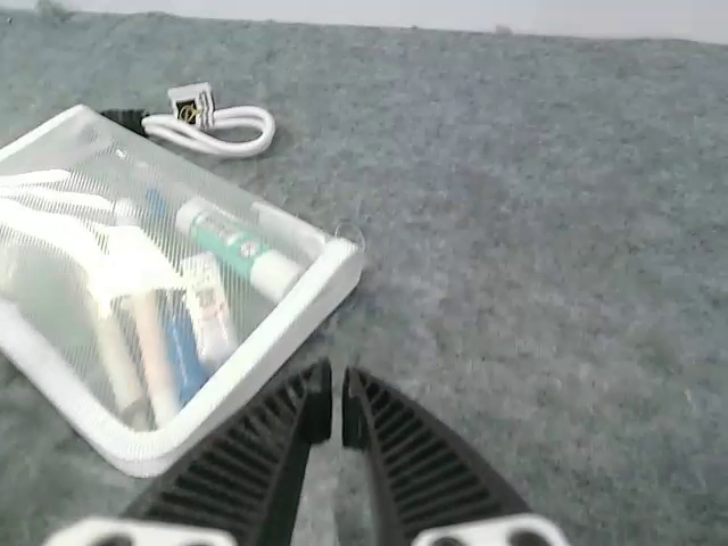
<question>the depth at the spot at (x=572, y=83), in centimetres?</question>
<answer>34.3 centimetres</answer>
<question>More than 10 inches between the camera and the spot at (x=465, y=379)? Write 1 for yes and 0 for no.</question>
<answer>0</answer>
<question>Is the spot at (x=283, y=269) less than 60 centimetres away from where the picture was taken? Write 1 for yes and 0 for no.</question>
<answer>1</answer>
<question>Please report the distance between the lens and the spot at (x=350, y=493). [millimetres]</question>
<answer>181 millimetres</answer>
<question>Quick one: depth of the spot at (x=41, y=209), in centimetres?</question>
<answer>28.0 centimetres</answer>
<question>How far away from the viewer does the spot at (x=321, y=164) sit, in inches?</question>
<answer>11.9 inches</answer>
